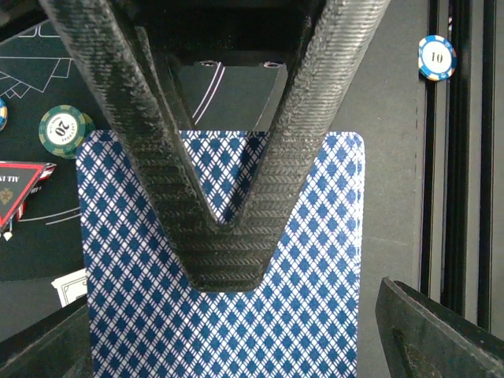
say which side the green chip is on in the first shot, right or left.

Left.

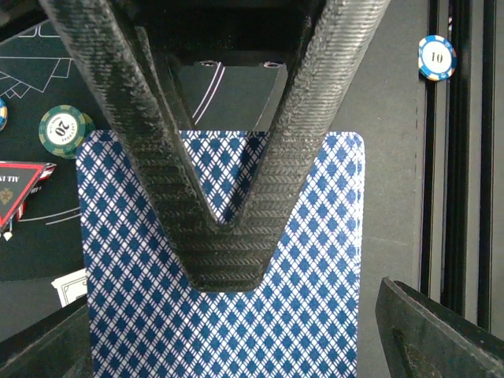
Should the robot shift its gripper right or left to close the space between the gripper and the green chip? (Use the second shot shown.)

Left.

